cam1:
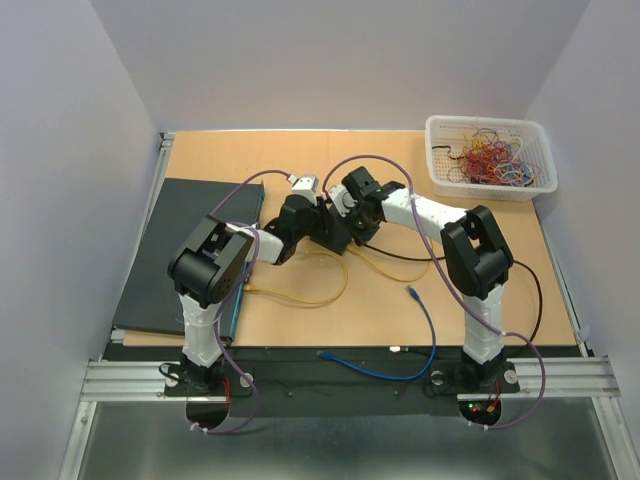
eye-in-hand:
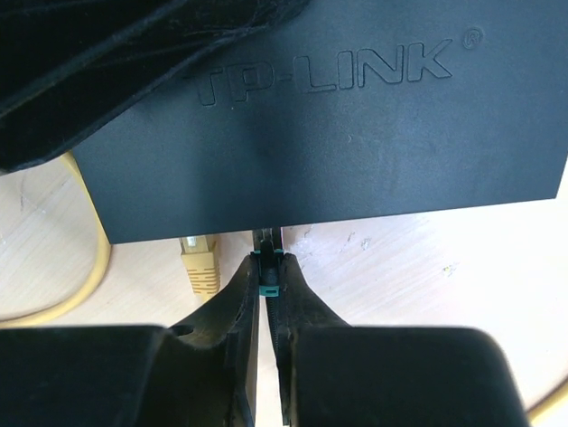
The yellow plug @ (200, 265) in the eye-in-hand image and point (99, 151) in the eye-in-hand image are 5.5 cm apart.
